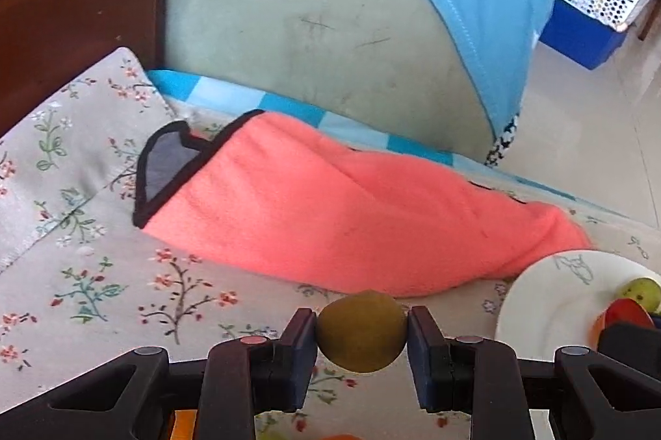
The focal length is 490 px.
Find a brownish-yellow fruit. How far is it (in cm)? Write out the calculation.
Position in the image: (359, 332)
Edges: (352, 295), (371, 371)
Size in the image = sqrt((371 - 352)^2 + (371 - 295)^2) = 78 px
Physical size: about 2.3 cm
Distance from the camera = focal length * physical size / size in the image = 490 * 2.3 / 78 = 14.4 cm
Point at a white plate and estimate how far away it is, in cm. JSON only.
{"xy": [551, 305], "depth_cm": 27.4}
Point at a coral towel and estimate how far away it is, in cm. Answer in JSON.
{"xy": [269, 197], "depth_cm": 26.7}
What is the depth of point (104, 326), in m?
0.209
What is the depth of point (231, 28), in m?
0.390
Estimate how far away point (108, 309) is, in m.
0.216
